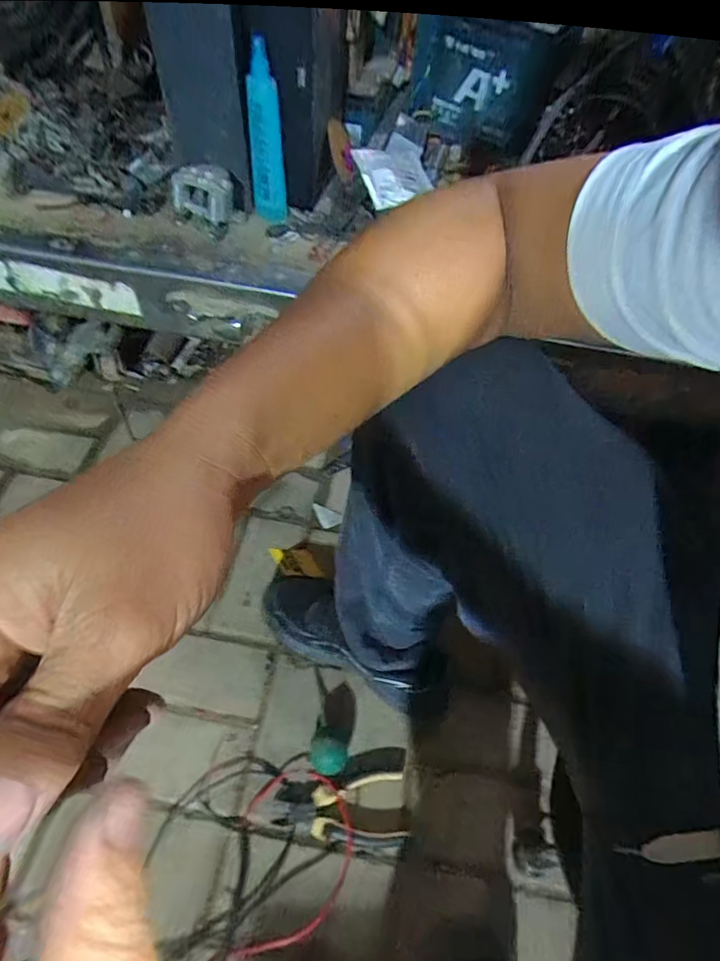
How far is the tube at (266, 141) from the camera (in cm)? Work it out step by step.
Edges: (256, 34), (272, 223)
Physical size ≈ 24.9 cm
Size in the image = sqrt((272 - 256)^2 + (223 - 34)^2) = 190 px
Focal length ≈ 510 px
Depth = focal length * physical size / size in the image = 510 * 24.9 / 190 = 66.8 cm
